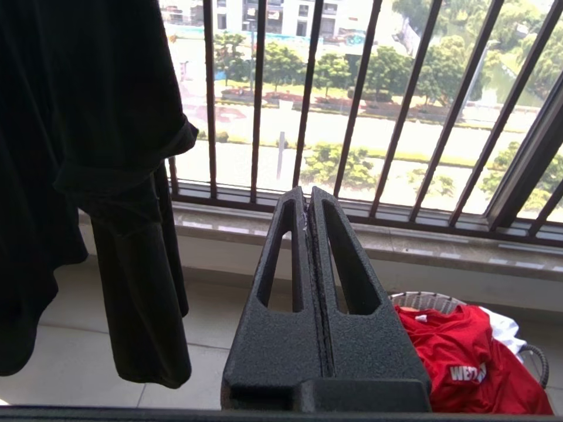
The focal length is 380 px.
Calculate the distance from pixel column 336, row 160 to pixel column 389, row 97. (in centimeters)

They're about 22.9 cm apart.

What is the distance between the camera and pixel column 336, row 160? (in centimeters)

That's 110.9 cm.

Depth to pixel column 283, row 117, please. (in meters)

Somewhere near 1.029 m.

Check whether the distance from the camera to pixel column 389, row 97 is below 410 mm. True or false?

False

